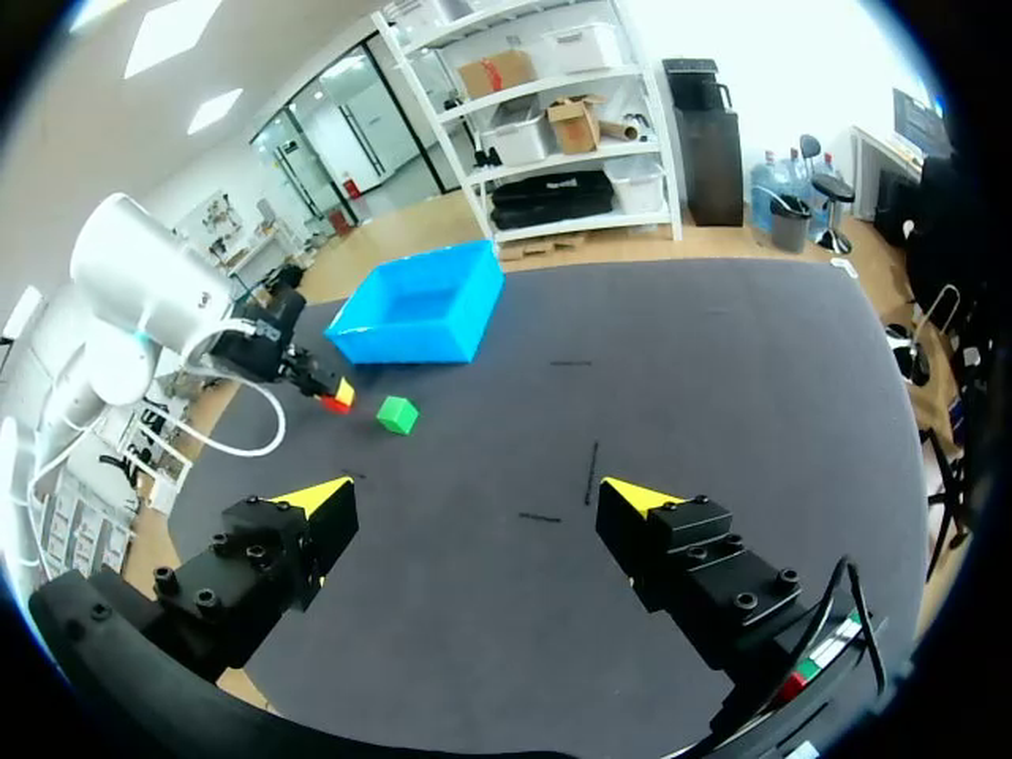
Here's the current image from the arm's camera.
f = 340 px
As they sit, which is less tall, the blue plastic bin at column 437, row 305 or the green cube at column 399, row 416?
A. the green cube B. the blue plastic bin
A

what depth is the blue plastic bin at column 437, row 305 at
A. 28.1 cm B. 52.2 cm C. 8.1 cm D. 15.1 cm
B

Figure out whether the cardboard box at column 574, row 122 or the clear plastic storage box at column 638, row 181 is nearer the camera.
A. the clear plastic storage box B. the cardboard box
B

